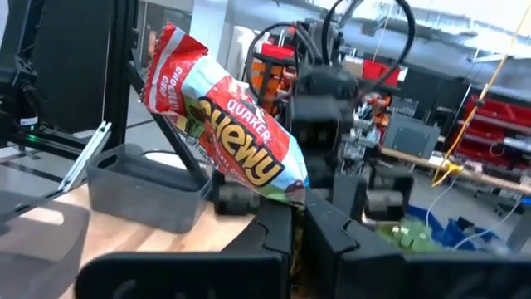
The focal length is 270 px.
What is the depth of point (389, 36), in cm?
419.8
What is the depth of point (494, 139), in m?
3.619
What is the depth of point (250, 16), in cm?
458.7
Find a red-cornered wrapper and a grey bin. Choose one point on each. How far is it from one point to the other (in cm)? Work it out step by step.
Red-cornered wrapper: at (192, 90), depth ≈ 8.9 cm
Grey bin: at (144, 191), depth ≈ 41.2 cm
Difference in the image plane ≈ 18.3 cm
Depth difference = 41.2 - 8.9 = 32.3 cm
Distance = √(difference in the image plane² + depth difference²) = √(18.3² + 32.3²) = 37.1 cm
